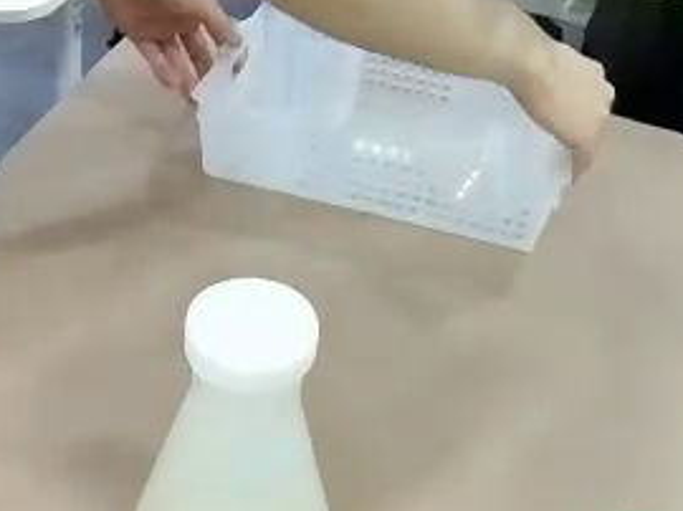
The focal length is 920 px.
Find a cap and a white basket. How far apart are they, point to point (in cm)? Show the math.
Cap: pixel (246, 327), depth ≈ 34.7 cm
White basket: pixel (327, 122), depth ≈ 65.6 cm
Gap in the image plane ≈ 13.8 cm
Depth gap = 65.6 − 34.7 = 30.9 cm
Distance = √(gap in the image plane² + depth gap²) = √(13.8² + 30.9²) = 33.8 cm
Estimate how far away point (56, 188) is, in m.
0.679
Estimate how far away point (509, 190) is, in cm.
66.2
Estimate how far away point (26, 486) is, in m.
0.474
